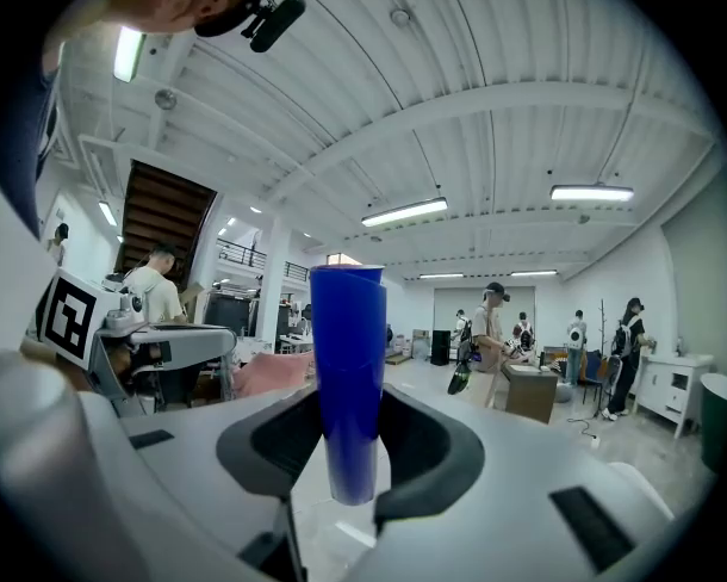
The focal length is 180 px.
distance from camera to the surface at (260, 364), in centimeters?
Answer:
~119.7 centimeters
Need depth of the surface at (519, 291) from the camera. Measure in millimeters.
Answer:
~4509 millimeters
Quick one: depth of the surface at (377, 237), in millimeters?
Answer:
~2955 millimeters
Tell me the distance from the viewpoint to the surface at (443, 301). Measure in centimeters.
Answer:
~539.9 centimeters
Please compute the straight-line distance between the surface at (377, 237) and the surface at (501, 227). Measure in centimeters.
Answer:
~197.3 centimeters
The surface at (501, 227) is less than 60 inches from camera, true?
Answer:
No
